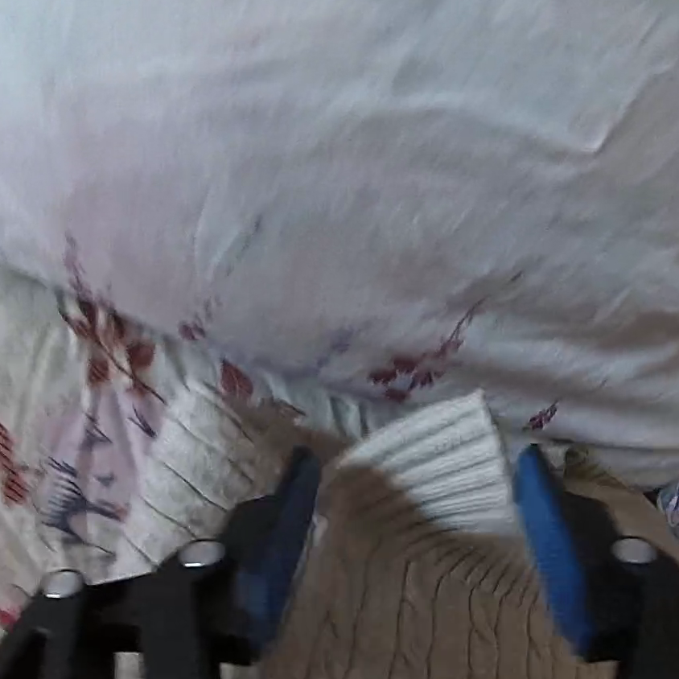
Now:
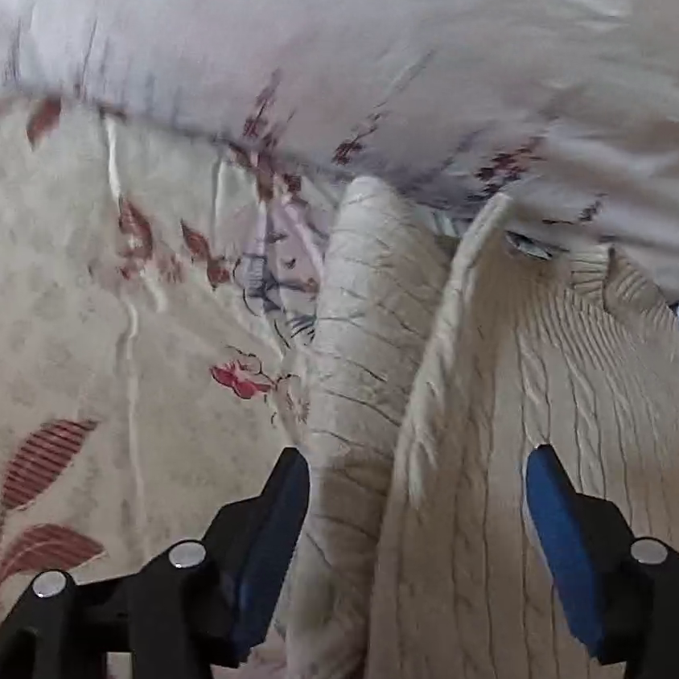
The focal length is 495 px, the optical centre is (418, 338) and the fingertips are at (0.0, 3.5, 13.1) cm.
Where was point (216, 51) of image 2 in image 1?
[7, 198]
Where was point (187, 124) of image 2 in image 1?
[22, 270]
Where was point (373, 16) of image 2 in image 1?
[171, 159]
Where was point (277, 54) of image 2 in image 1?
[66, 209]
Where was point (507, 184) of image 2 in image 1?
[414, 389]
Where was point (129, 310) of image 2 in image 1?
out of view
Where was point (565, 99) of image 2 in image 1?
[500, 288]
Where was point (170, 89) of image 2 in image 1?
out of view
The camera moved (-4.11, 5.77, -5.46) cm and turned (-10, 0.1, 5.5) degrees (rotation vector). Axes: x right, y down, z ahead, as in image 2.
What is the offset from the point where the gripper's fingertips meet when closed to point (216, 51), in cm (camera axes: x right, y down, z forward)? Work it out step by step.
Same point in image 1: (7, 198)
Lens distortion: too large to triangulate
Depth by eye ≈ 14.0 cm
Right of the camera ≈ -7.0 cm
Down from the camera ≈ -9.9 cm
Offset = (right, down, depth) - fingertips = (-7.0, -9.9, 14.0) - (0.0, 3.5, 13.1) = (-7.0, -13.4, 0.9) cm
Between the fingers? no
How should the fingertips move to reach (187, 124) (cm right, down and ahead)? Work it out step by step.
Same point in image 1: (22, 270)
Lens distortion: too large to triangulate
Depth by eye ≈ 17.3 cm
Right of the camera ≈ -9.5 cm
Down from the camera ≈ -8.8 cm
Offset = (right, down, depth) - fingertips = (-9.5, -8.8, 17.3) - (0.0, 3.5, 13.1) = (-9.5, -12.3, 4.2) cm
Between the fingers? no
